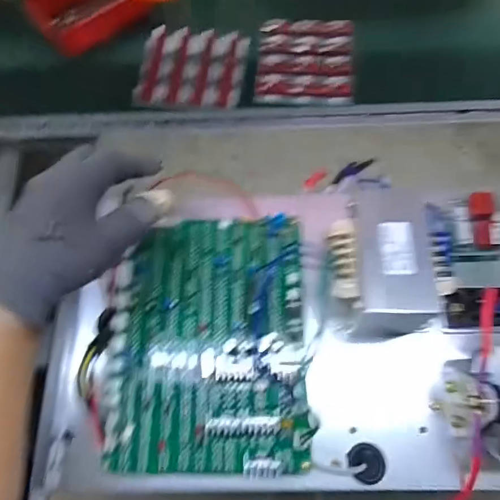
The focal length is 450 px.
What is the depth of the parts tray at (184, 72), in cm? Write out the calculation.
Edge pixels: (140, 66), (246, 66)
Real size: about 19.1 cm
Size in pixels = 246 - 140 = 106 px
Depth = focal length * real size / size in pixels = 450 * 19.1 / 106 = 81.1 cm
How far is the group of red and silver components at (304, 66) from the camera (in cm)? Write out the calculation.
Edge pixels: (257, 61), (353, 61)
Real size: about 17.0 cm
Size in pixels = 353 - 257 = 96 px
Depth = focal length * real size / size in pixels = 450 * 17.0 / 96 = 79.7 cm
